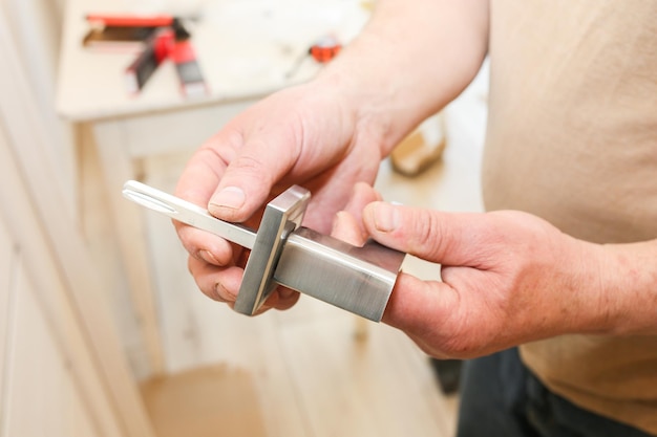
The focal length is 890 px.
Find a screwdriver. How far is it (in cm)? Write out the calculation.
Pixel: (318, 53)
Opposite edges: (285, 74), (338, 42)
Size in the image = √((338 − 285)² + (74 − 42)²) = 62 px
Actual size ≈ 6.0 cm
Distance from the camera = focal length × actual size / size in the image = 890 × 6.0 / 62 = 86.1 cm
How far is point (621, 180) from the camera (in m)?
0.472
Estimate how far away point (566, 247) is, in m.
0.443
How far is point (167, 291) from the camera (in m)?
1.192
